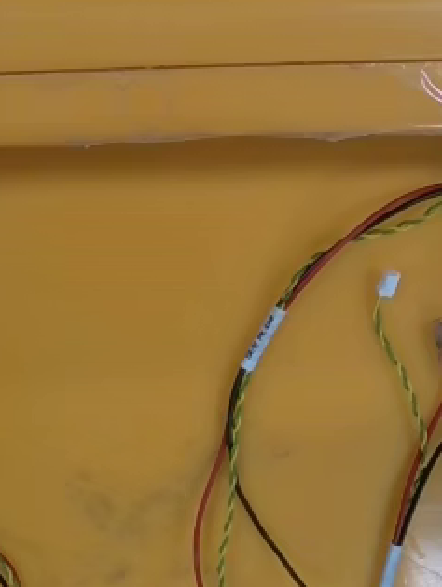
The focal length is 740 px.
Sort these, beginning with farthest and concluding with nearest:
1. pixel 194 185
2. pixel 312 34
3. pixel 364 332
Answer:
pixel 364 332
pixel 194 185
pixel 312 34

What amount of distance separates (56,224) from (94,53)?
0.081 meters

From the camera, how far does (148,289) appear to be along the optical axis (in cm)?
24.1

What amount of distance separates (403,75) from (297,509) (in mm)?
162

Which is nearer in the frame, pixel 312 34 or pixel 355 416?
pixel 312 34

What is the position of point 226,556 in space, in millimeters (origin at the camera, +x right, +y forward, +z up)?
(2, 272, -97)

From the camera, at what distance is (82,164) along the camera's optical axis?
0.747 feet

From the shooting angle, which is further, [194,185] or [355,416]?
[355,416]

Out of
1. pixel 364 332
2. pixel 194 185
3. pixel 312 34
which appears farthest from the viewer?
pixel 364 332

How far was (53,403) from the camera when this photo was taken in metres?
0.247

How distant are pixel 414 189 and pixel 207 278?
7.2 centimetres

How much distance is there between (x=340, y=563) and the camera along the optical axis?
27.9 cm

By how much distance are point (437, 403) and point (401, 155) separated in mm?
88

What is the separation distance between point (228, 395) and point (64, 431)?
0.190 feet

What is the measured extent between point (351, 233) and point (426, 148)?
0.035 metres

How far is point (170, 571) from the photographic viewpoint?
0.270 metres

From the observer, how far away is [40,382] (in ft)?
0.802

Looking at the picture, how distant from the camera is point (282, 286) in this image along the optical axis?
0.810 feet

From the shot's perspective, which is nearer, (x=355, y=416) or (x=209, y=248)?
(x=209, y=248)

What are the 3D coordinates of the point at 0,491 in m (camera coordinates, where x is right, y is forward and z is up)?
(-0.078, 0.253, -0.070)

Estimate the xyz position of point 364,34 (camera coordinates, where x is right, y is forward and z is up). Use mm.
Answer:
(32, 168, 58)

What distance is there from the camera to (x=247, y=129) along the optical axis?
170 mm

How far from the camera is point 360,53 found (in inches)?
6.66
